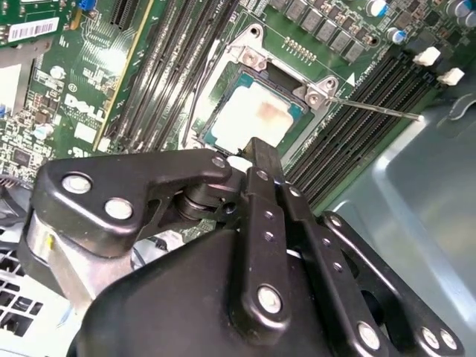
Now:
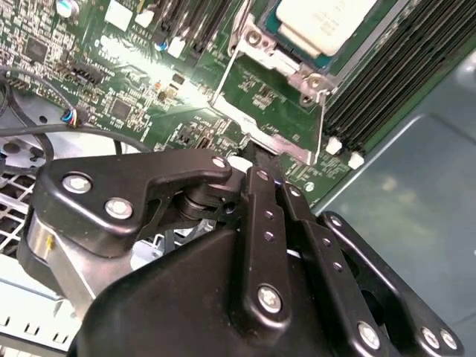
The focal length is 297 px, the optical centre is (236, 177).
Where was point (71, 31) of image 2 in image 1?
[48, 144]
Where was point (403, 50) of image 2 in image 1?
[325, 152]
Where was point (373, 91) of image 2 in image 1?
[304, 182]
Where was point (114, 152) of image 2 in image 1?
hidden
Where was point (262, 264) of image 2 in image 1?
on the gripper
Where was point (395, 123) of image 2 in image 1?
[327, 203]
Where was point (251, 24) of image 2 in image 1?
[193, 139]
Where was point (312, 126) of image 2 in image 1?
hidden
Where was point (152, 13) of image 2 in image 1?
[108, 139]
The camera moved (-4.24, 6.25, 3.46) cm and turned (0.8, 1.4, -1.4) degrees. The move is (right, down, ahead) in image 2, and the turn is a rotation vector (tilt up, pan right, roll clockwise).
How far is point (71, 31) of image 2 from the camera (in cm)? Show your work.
Same point in image 1: (48, 144)
Lens distortion: small
Without the rotation = (48, 144) rotated by (-0.8, -1.4, 1.4) degrees = (39, 143)
Parallax in y = 143 − 31 = 112 px
Pixels from centre = 143 − 177 = -34 px
Depth = (focal length × move down − pixels from centre × move ahead) / parallax = (297 × 6.25 − (-34) × 3.46) / 112 = (1856.25 − (-117.64)) / 112 = 1973.89 / 112 = 17.6 cm
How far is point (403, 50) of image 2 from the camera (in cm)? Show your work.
Same point in image 1: (325, 152)
Lens distortion: small
Without the rotation = (325, 152) rotated by (-0.8, -1.4, 1.4) degrees = (318, 158)
Parallax in y = 158 − 50 = 108 px
Pixels from centre = 158 − 177 = -19 px
Depth = (focal length × move down − pixels from centre × move ahead) / parallax = (297 × 6.25 − (-19) × 3.46) / 108 = (1856.25 − (-65.74)) / 108 = 1921.99 / 108 = 17.8 cm
